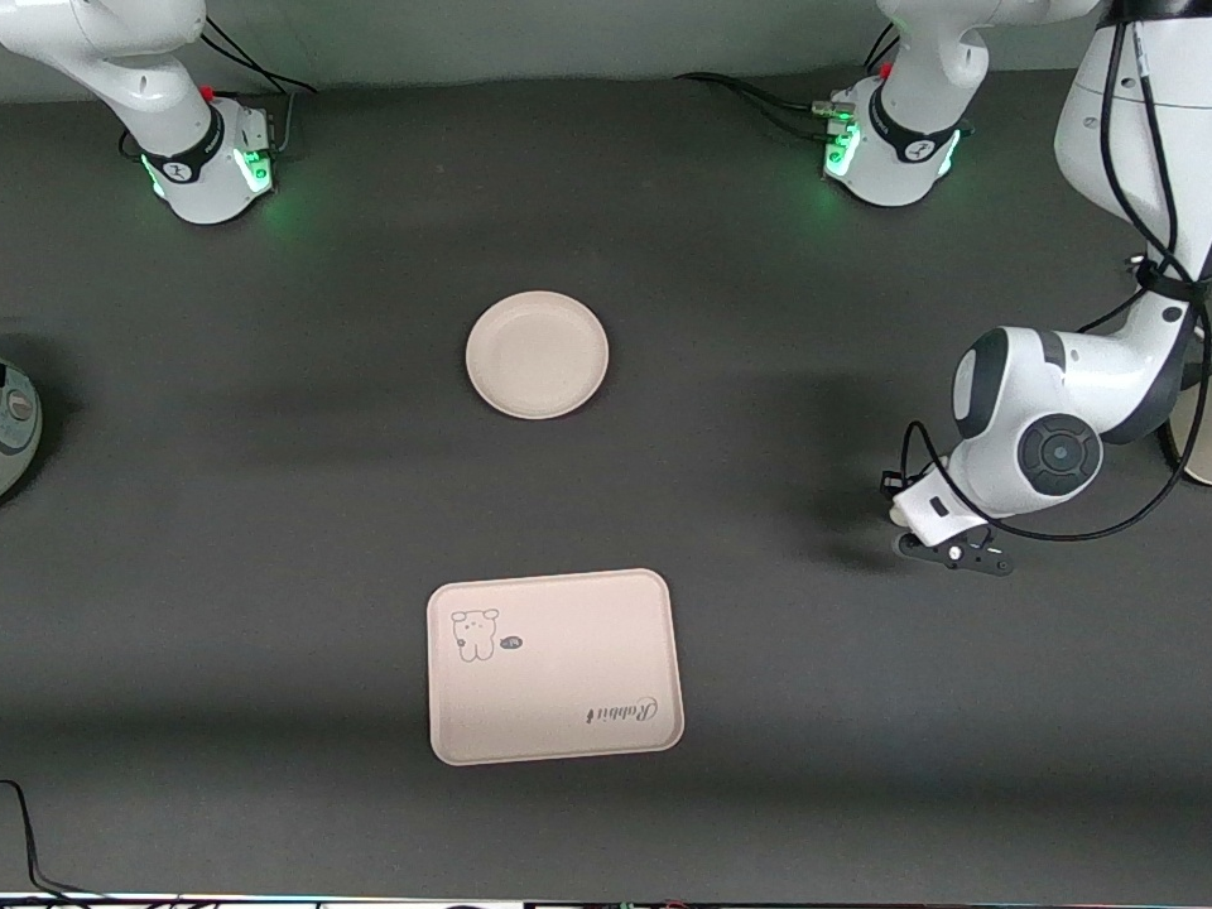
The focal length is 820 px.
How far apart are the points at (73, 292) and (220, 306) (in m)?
0.23
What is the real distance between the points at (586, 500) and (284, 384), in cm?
45.8
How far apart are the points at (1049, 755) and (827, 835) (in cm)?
27.7
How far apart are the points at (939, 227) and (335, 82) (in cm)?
97.2
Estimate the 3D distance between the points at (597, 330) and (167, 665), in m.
0.72
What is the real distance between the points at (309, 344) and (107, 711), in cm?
54.7
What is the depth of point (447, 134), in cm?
129.5
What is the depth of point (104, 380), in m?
1.18
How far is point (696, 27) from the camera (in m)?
1.25
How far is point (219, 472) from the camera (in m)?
1.12
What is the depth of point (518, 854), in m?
0.95
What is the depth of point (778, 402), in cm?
112.3
